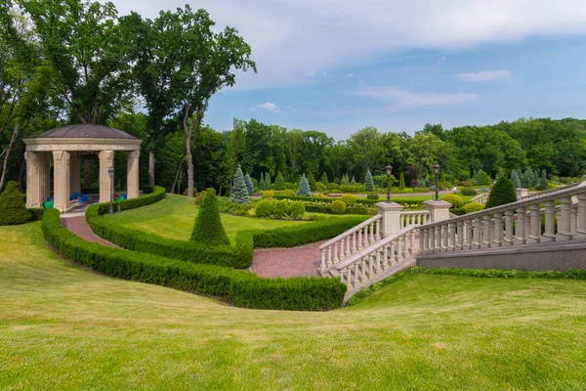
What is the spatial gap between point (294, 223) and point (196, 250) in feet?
31.0

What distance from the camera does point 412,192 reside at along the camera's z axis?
47.0 m

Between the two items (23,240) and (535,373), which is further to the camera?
(23,240)

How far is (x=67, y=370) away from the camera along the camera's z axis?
328 centimetres

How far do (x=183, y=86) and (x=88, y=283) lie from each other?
96.1 ft

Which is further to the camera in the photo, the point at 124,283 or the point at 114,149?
the point at 114,149

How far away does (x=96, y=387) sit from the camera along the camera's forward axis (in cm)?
300

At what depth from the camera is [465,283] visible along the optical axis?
6711 millimetres

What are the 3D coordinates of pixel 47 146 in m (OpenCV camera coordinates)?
(-17.33, -3.48, 23.95)

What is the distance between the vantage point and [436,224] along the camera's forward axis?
8.88 meters

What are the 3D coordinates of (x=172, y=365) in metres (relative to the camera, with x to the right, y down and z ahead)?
(-1.21, 1.70, 3.40)

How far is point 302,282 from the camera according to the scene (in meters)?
8.45

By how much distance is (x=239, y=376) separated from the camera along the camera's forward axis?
3143 millimetres

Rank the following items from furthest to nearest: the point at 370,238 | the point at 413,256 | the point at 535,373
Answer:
the point at 370,238 > the point at 413,256 > the point at 535,373

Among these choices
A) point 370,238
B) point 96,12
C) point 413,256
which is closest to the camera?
point 413,256

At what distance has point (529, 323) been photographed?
3.70 metres

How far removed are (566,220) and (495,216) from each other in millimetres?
1484

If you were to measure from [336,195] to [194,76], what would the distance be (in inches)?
823

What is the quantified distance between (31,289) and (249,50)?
1256 inches

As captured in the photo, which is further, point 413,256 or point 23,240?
point 23,240

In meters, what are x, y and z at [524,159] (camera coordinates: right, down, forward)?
(46.08, -7.08, 67.44)

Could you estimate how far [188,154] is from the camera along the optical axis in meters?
35.3

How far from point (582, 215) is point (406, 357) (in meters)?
4.23
